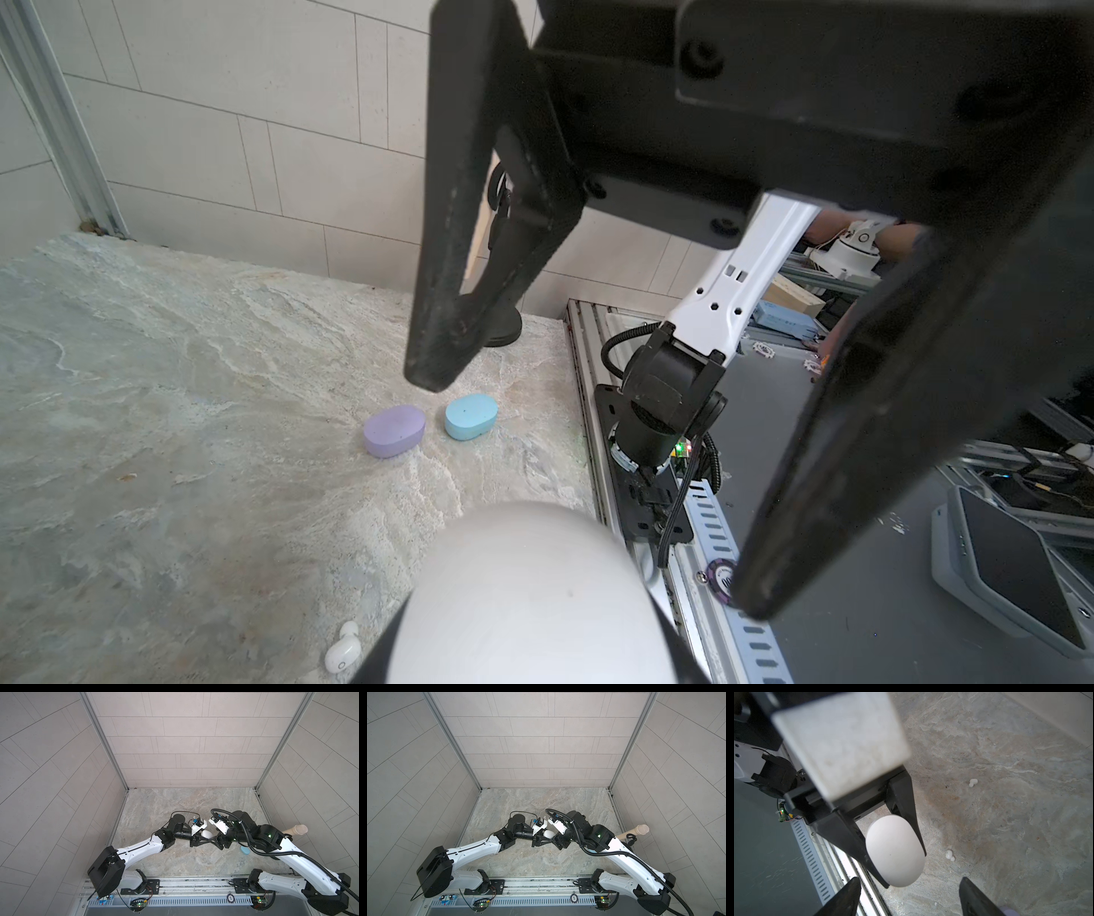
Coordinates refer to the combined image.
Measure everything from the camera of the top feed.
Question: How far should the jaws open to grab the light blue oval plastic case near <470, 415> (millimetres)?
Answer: About 60 mm

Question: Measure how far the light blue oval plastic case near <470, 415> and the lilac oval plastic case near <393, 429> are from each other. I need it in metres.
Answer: About 0.078 m

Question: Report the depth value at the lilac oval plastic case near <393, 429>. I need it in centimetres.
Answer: About 37.2 cm

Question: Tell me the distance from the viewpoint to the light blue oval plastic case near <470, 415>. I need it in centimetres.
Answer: About 40.7 cm

